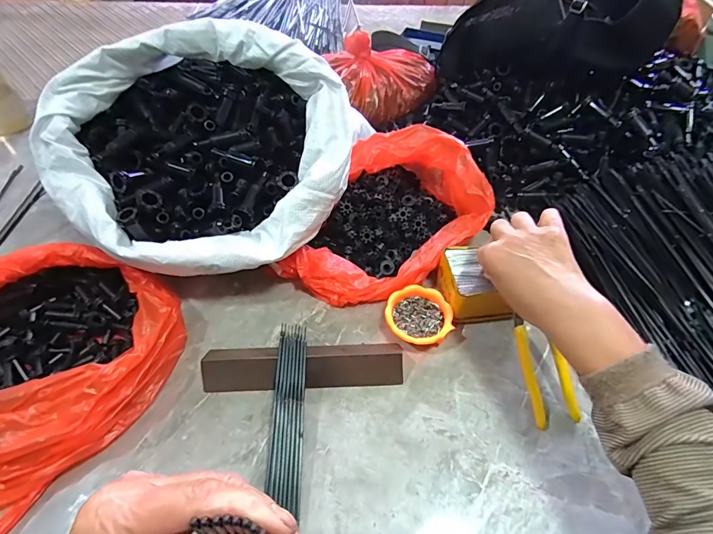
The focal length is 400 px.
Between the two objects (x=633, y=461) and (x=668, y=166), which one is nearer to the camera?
(x=633, y=461)

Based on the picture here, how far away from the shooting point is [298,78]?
503mm

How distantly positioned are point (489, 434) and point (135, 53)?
1.951 feet

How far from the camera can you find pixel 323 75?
18.81 inches

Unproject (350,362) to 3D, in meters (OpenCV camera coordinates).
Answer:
(-0.006, 0.105, 0.442)

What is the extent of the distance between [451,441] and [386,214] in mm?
289

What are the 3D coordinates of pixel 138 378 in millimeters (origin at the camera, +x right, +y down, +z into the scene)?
(-225, 115, 412)

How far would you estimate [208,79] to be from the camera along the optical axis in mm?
526

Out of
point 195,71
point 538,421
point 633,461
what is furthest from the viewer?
point 195,71

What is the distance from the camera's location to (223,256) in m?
0.443

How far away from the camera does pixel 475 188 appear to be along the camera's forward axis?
52.4cm

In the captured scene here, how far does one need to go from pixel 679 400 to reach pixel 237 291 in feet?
1.496

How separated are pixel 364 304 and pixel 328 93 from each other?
0.265 metres

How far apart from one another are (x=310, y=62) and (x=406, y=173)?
22.6 centimetres

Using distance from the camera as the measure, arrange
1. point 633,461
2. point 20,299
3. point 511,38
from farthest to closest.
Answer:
point 511,38
point 20,299
point 633,461

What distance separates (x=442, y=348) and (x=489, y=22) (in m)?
0.608

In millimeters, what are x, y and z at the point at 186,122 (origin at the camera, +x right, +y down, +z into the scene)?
(-218, -186, 512)

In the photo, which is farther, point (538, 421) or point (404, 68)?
point (404, 68)

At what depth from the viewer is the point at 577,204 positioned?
554 millimetres

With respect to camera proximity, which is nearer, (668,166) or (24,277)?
(24,277)

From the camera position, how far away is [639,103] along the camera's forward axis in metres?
0.637

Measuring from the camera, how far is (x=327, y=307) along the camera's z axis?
0.506 meters

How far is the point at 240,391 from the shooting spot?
0.438m
